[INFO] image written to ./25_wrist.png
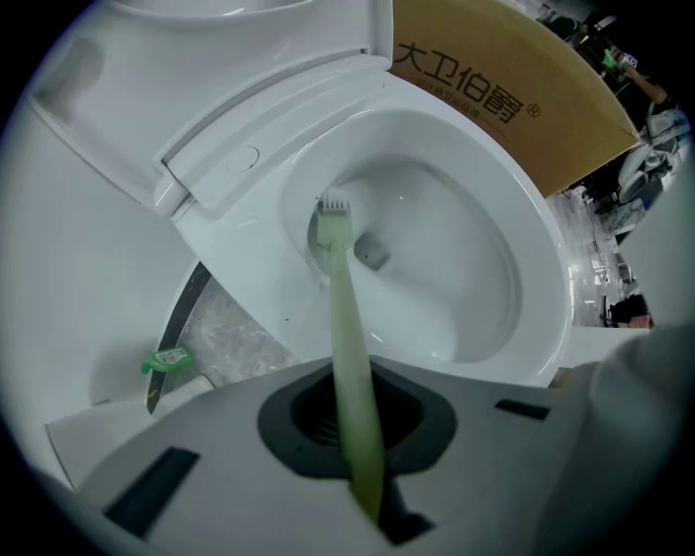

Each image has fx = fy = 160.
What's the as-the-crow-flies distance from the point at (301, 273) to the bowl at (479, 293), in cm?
32.3 cm.
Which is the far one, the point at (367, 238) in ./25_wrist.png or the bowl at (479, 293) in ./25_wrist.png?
The point at (367, 238) in ./25_wrist.png.
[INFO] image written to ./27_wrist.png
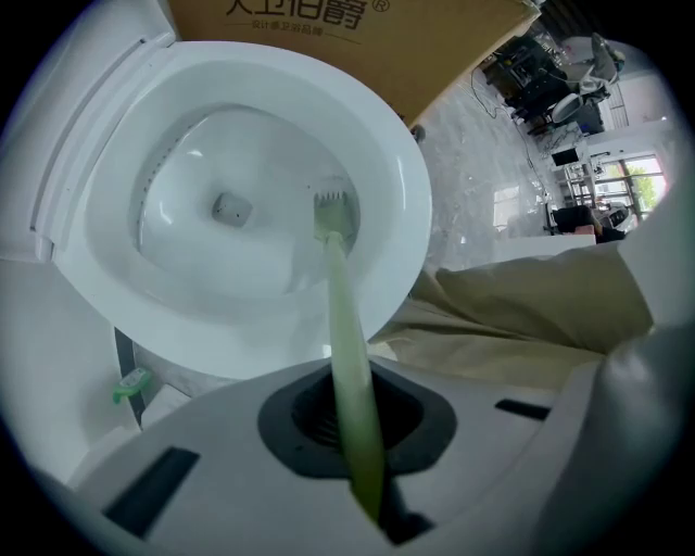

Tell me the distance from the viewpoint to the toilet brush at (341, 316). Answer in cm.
10.4 cm.
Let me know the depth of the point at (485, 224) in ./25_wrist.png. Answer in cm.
22.4 cm.
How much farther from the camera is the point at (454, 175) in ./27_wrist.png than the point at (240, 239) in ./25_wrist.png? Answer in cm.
53.2 cm.
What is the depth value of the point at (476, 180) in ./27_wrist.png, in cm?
68.6 cm.
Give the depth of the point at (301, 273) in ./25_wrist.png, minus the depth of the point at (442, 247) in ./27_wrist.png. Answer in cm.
-54.6 cm.
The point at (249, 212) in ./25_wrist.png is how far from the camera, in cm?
11.9 cm.
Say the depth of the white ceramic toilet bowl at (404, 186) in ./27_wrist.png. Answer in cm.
12.7 cm.
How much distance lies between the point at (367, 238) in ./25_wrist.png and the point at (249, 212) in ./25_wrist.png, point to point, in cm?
31.9 cm.
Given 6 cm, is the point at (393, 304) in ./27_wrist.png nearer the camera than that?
No.
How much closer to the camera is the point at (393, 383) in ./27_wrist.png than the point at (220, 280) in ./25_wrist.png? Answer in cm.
4.3 cm.
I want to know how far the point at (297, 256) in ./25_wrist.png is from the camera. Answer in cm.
11.8 cm.
